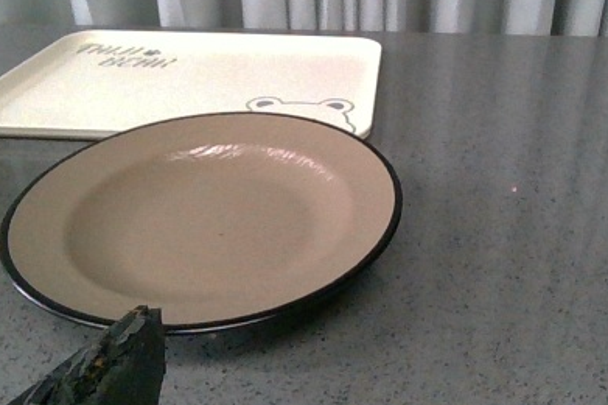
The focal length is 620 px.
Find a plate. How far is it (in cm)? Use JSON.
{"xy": [204, 218], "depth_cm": 38.5}
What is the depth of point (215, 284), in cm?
33.5
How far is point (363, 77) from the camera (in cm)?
64.5
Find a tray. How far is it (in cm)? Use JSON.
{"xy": [171, 78], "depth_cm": 64.2}
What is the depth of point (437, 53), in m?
0.719
